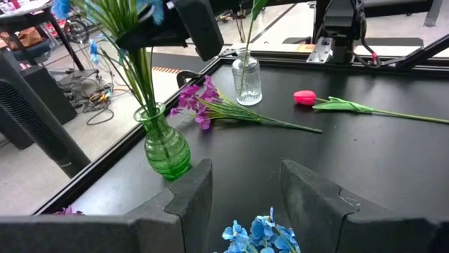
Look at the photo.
the purple spray at pixel (204, 99) left-right relation to gripper = left
